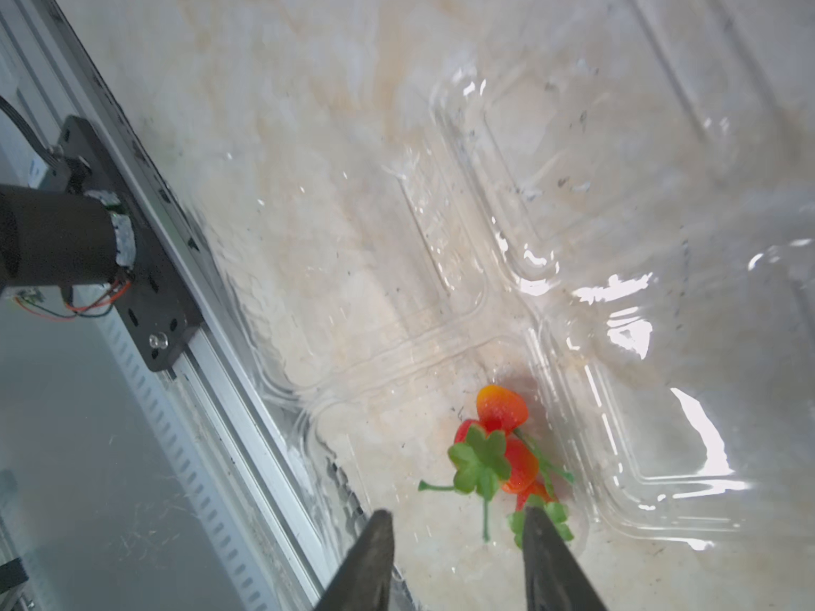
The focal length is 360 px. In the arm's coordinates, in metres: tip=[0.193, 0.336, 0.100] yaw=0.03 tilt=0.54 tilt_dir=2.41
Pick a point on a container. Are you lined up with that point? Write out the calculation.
Container: at (408, 405)
Spot straight below the gripper: (532, 402)
Error right in the image ≈ -0.070 m
Error up in the image ≈ -0.013 m
Image right, in the arm's axes = (cos(yaw), sin(yaw)) = (cos(0.03), sin(0.03)) = (1.000, 0.030)
Image up, in the arm's axes = (-sin(yaw), cos(yaw)) = (-0.030, 1.000)
Move = error right × image right + error up × image up = -0.070 × (1.000, 0.030) + (-0.013) × (-0.030, 1.000) = (-0.070, -0.015) m
New position = tip + move = (0.193, 0.336) + (-0.070, -0.015) = (0.123, 0.321) m
Distance to move = √((-0.070)² + (-0.015)²) = 0.072 m
Lined up (within 0.02 m)? 0.072 ≥ 0.02, so no
